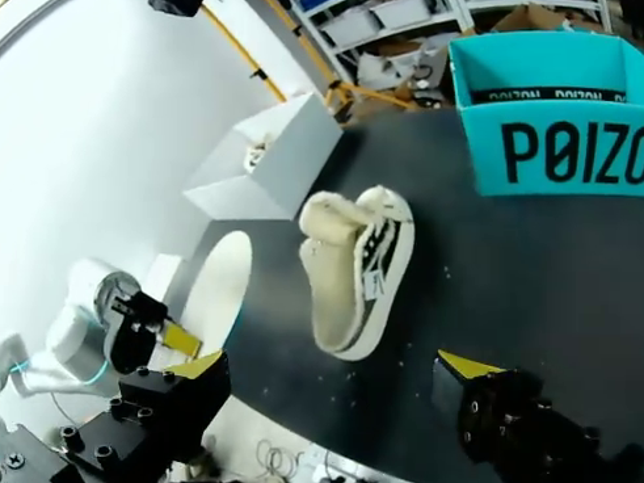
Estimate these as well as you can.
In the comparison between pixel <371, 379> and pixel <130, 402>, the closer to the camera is pixel <130, 402>.
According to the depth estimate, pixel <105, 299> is 305 mm from the camera.
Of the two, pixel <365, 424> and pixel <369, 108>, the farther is pixel <369, 108>.
